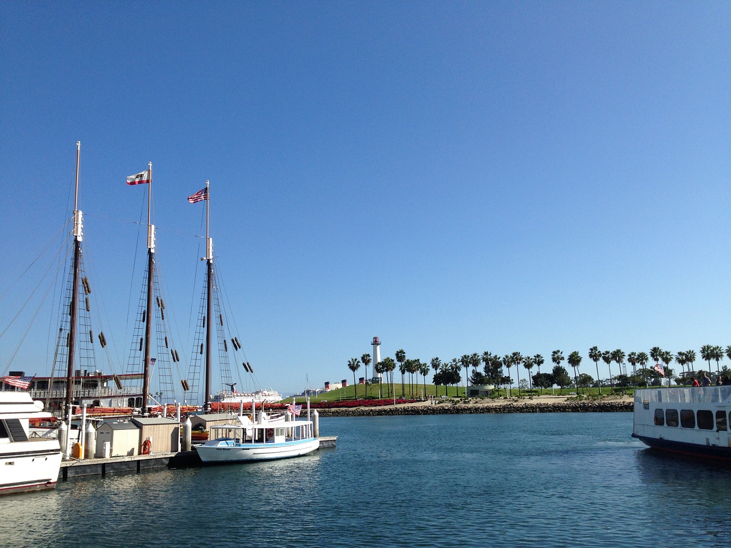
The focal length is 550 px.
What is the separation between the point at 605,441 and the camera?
225 ft

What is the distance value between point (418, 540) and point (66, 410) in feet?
131

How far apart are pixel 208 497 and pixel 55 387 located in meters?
51.2

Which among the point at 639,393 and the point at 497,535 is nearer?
the point at 497,535

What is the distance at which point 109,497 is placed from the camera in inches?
1479

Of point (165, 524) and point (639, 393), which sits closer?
point (165, 524)

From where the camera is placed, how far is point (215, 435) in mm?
59844

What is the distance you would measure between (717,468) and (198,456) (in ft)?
147

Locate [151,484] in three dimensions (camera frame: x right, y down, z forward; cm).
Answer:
(-1659, 1633, 4284)

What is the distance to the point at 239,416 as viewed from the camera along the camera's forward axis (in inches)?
2301

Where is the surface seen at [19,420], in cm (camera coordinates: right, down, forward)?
(-2366, 1006, 3778)

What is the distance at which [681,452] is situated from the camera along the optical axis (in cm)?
5016

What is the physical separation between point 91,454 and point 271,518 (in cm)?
2331

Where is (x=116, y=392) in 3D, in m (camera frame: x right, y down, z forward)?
(-35.75, 16.99, 79.19)

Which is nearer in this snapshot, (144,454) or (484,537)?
(484,537)

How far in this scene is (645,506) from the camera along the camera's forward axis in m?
32.5

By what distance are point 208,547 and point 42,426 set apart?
138 feet

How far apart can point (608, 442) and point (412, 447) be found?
23.9 metres

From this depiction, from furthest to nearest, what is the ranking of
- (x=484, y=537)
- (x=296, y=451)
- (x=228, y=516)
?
1. (x=296, y=451)
2. (x=228, y=516)
3. (x=484, y=537)

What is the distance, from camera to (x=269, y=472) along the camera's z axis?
49.8 m

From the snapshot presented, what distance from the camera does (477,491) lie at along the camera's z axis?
39.5 metres

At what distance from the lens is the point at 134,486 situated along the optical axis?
4206 cm

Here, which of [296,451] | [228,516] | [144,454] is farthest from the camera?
[296,451]
